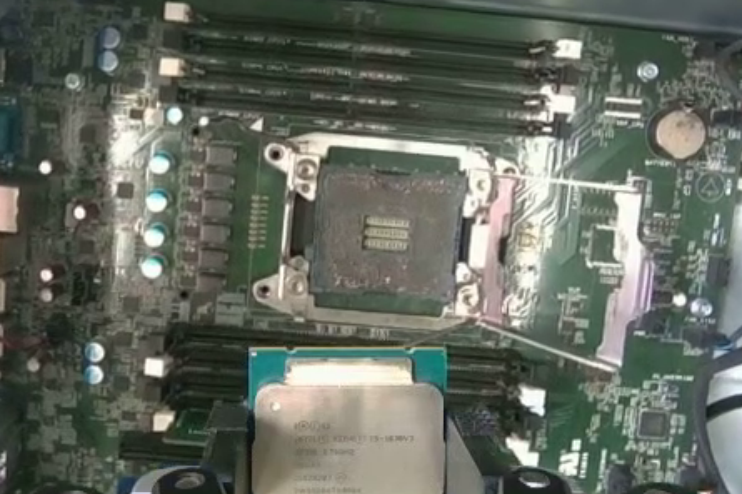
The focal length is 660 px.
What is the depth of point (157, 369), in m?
0.254
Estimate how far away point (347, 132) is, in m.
0.268
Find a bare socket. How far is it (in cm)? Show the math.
Pixel: (384, 227)
Edge pixels: (282, 222), (496, 243)
Span in the image = sqrt((496 - 282)^2 + (243 - 222)^2) = 215 px
True span: about 8.6 cm
Depth = focal length * true span / span in the image = 660 * 8.6 / 215 = 26.4 cm
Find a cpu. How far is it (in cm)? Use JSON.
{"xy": [349, 451], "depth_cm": 14.5}
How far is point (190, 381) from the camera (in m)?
0.270
